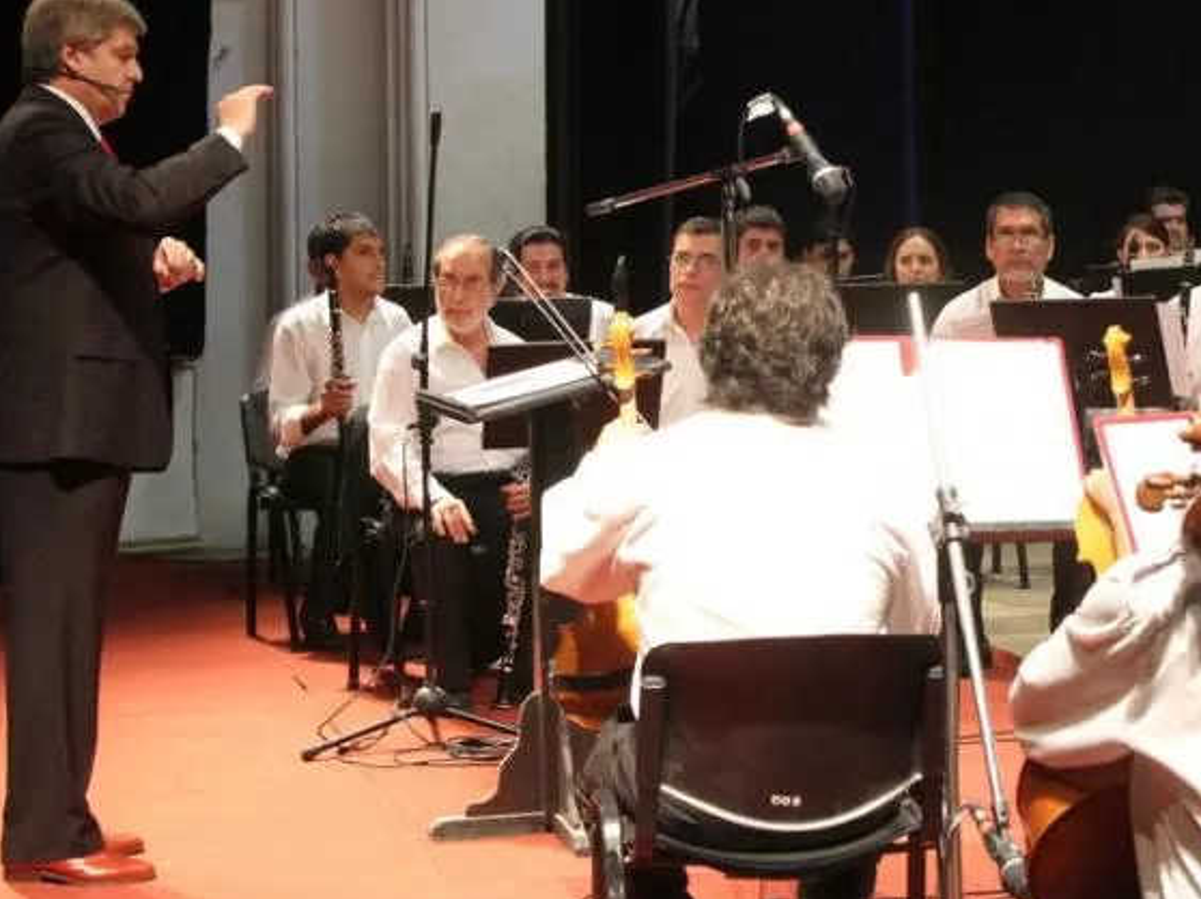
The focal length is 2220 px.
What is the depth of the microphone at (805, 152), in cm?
587.1
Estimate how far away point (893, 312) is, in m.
6.75
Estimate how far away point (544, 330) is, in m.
6.90
